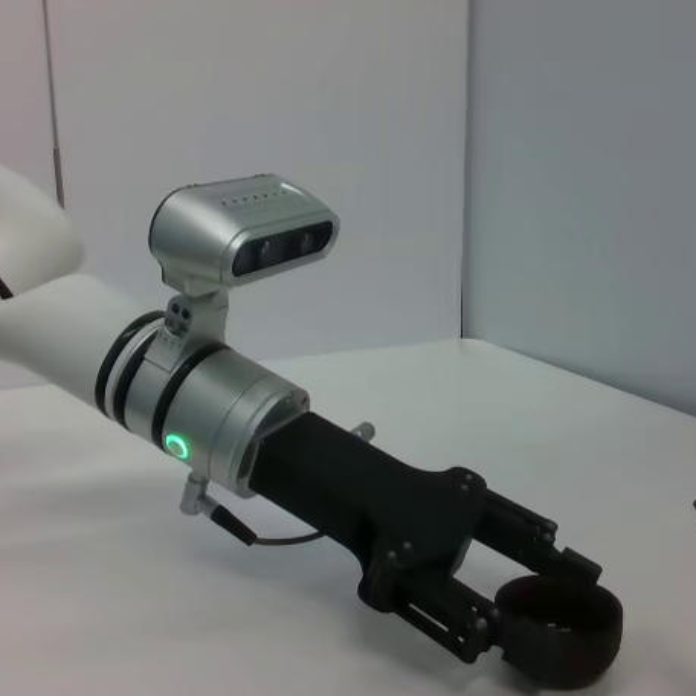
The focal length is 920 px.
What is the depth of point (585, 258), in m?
0.821
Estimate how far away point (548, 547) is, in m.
0.392
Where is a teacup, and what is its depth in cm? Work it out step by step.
Pixel: (562, 641)
Edge pixels: (499, 632), (621, 632)
Apparent size = 621 - 499 = 122 px
Actual size ≈ 4.9 cm
Depth = focal length × actual size / apparent size = 920 × 4.9 / 122 = 37.0 cm
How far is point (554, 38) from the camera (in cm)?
81.4
